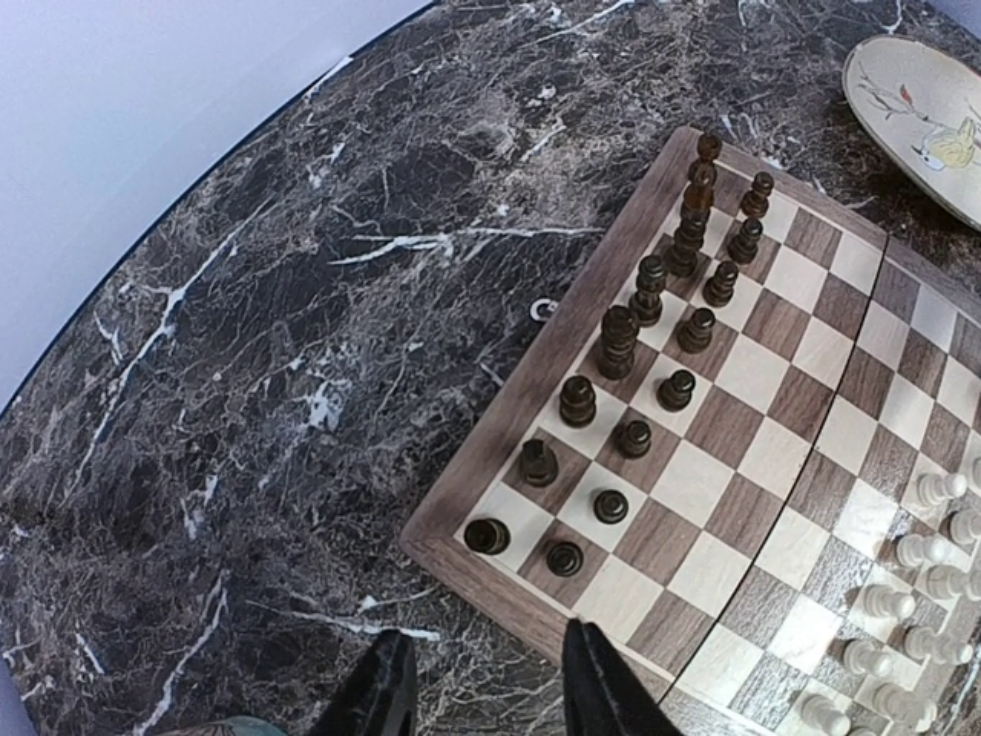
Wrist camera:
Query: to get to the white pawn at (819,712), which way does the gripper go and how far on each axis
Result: Right 14.8cm / down 11.7cm / forward 2.7cm
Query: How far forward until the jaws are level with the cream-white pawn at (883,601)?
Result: 5.3cm
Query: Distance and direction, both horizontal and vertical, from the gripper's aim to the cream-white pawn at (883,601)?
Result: Right 18.0cm / down 7.8cm
